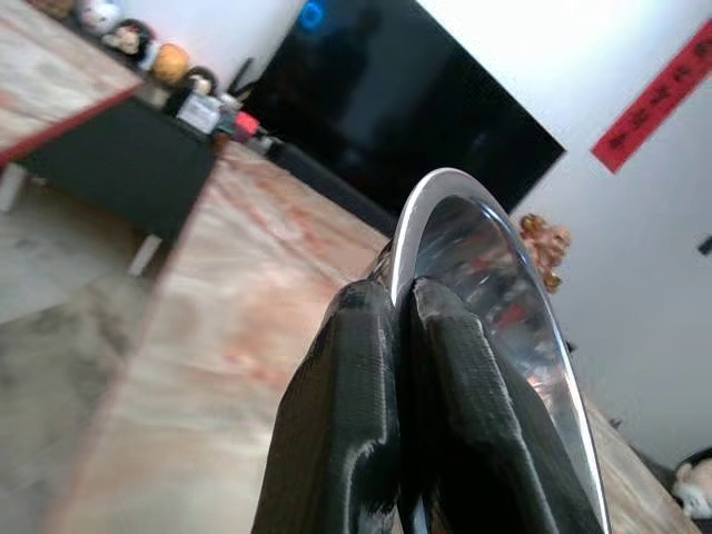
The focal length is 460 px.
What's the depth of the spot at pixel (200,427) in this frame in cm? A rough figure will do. That's 25 cm.
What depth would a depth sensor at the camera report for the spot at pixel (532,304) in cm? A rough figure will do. Somewhere near 20 cm.
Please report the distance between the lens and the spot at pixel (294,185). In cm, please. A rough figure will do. 82 cm from the camera.
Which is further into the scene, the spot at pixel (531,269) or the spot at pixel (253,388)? The spot at pixel (253,388) is the farther one.
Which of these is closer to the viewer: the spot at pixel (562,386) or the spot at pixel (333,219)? Going with the spot at pixel (562,386).
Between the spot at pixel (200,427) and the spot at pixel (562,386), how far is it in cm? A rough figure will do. Approximately 19 cm.
